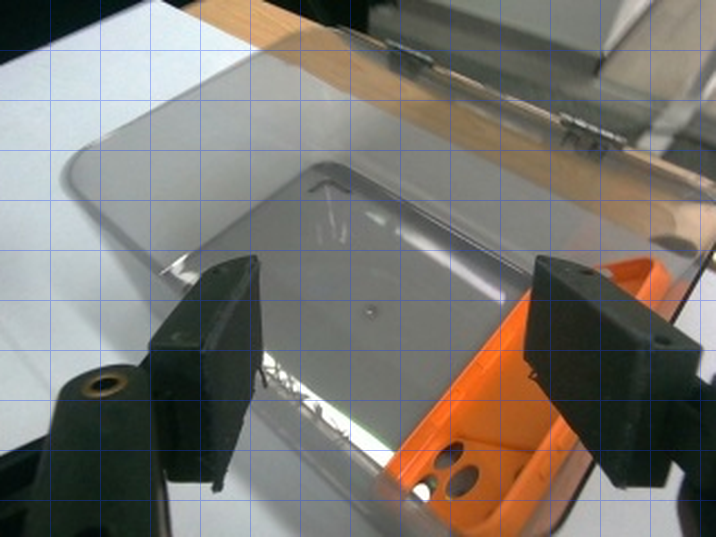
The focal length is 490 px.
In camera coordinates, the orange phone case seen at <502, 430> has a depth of 21.1 cm.
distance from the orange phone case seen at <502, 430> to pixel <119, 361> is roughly 19.8 cm
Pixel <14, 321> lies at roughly 27.5 cm from the camera.
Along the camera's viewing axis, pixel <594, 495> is 21.9 cm out.
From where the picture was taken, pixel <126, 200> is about 24.2 cm away.
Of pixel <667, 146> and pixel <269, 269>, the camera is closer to pixel <269, 269>.
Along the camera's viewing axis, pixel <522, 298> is 27.3 cm out.
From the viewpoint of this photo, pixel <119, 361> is 25.9 cm away.
